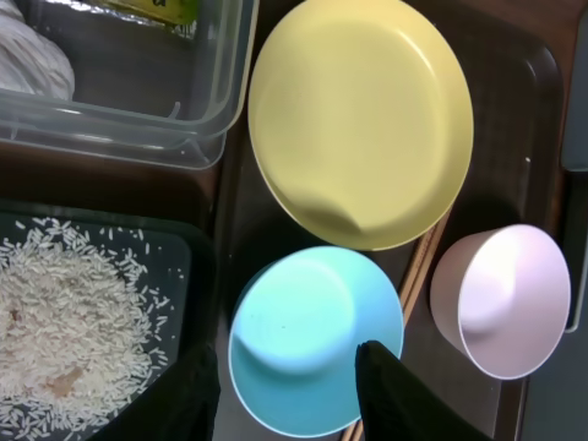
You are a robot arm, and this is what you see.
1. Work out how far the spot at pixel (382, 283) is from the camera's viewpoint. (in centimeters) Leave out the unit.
26.9
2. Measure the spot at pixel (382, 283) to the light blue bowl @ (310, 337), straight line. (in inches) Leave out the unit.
2.7
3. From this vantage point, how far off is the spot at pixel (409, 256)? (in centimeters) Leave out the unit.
32.7
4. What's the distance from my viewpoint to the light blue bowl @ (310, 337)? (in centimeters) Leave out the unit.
29.2
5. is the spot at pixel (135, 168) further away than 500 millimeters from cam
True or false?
false
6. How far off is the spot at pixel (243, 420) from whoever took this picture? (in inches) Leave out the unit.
11.0
